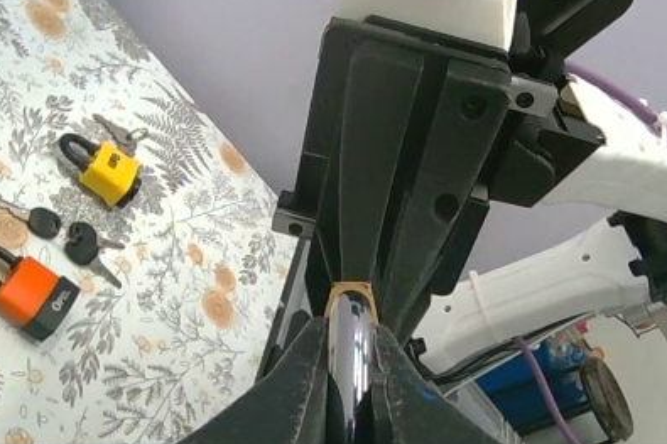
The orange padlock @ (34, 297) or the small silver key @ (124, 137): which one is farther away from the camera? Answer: small silver key
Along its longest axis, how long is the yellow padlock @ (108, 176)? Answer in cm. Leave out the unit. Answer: 7.0
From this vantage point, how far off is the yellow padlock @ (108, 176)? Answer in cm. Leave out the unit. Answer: 52.7
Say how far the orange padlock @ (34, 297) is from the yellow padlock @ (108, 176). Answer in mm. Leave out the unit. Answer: 137
